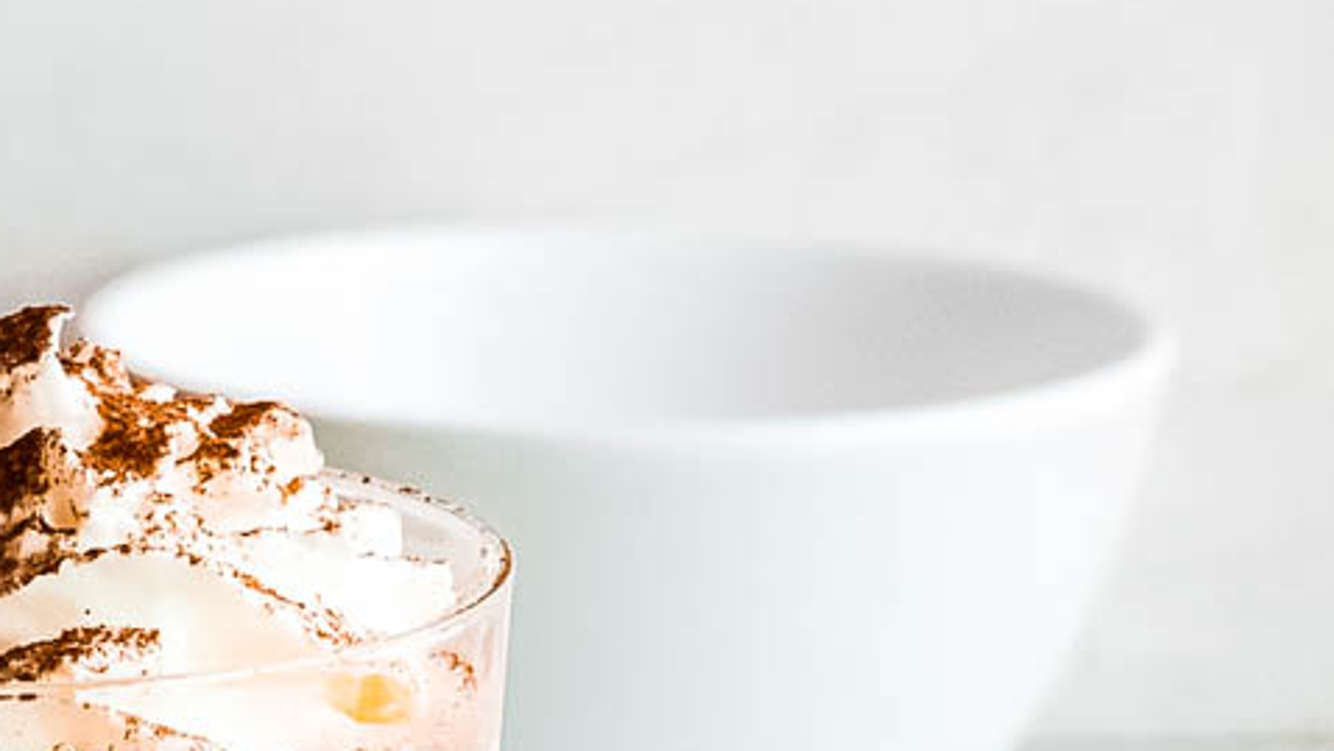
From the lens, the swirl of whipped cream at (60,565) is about 51.4cm away.
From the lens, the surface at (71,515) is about 51.7cm away.
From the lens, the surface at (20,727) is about 50.3cm away.
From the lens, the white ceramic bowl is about 80.8cm away.
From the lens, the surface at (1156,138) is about 95.8cm away.
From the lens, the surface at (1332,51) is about 95.5cm away.
